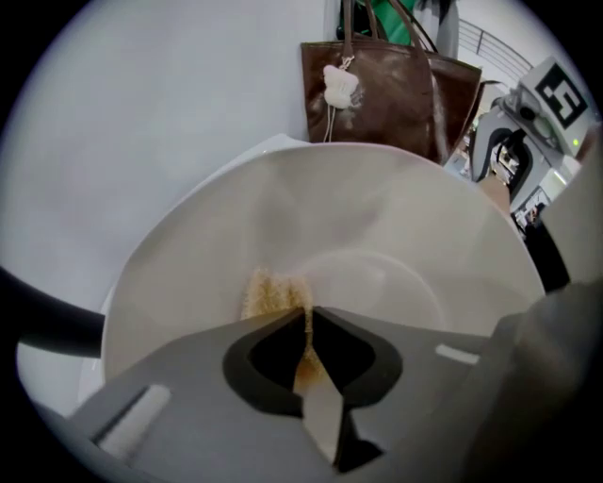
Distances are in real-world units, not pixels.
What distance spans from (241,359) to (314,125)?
0.410m

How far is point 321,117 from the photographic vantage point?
0.853 ft

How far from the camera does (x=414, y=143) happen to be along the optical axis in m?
0.209

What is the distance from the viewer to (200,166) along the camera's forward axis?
159 millimetres

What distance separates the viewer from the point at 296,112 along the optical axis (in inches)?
10.02

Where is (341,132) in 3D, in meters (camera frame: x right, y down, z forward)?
(0.079, -0.234, 0.260)

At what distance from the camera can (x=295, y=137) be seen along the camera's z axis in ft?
0.973

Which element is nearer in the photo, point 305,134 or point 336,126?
point 336,126

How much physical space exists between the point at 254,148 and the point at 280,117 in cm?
11.4

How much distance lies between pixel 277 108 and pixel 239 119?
0.090 m

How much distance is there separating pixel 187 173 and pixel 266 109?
0.569ft

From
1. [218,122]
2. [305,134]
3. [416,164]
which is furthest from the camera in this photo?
[305,134]

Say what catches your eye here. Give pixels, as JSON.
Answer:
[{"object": "sponge", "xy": [272, 294]}]

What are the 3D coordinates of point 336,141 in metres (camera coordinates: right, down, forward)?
(0.072, -0.223, 0.277)

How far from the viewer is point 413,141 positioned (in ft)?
0.681

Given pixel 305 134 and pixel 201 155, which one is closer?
pixel 201 155

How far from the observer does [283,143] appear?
0.671 feet

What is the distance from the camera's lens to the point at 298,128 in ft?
0.950
